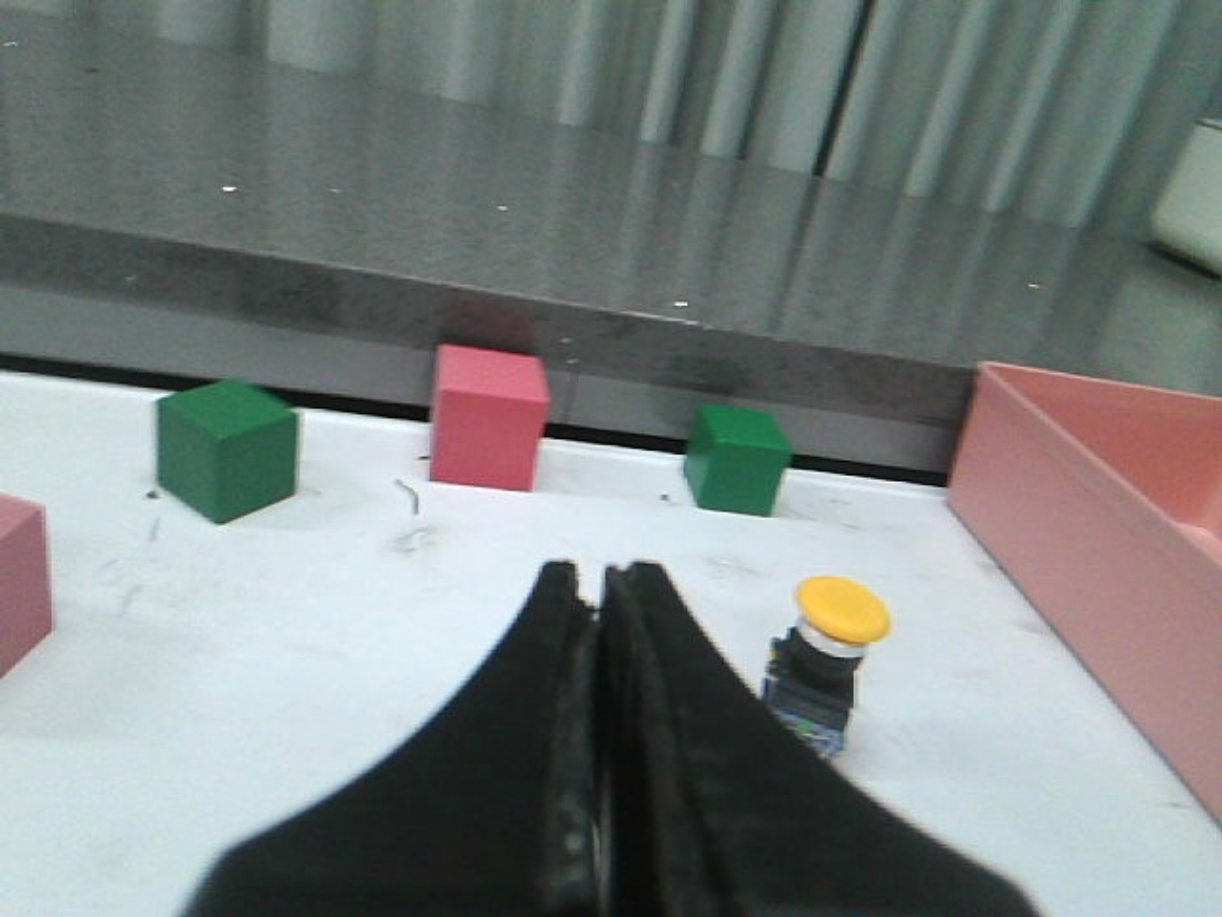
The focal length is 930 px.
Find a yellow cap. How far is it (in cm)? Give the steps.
Pixel: (837, 606)
Edge pixels: (800, 610), (886, 610)
Size in pixels = 886 − 800 = 86 px
Physical size ≈ 3.6 cm
Distance from the camera = focal length × physical size / size in pixels = 930 × 3.6 / 86 = 38.9 cm
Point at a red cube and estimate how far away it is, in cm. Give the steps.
Pixel: (489, 392)
Edge pixels: (481, 484), (496, 353)
Size in pixels = √((496 − 481)² + (484 − 353)²) = 132 px
Physical size ≈ 7.8 cm
Distance from the camera = focal length × physical size / size in pixels = 930 × 7.8 / 132 = 55.0 cm
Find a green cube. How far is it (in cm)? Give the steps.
Pixel: (226, 434)
Edge pixels: (227, 381), (227, 520)
Size in pixels = 520 − 381 = 139 px
Physical size ≈ 7.1 cm
Distance from the camera = focal length × physical size / size in pixels = 930 × 7.1 / 139 = 47.5 cm
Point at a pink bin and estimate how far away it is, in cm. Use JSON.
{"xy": [1083, 478], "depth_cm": 51.0}
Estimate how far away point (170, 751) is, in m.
0.334
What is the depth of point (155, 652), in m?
0.374
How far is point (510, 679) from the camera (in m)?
0.089
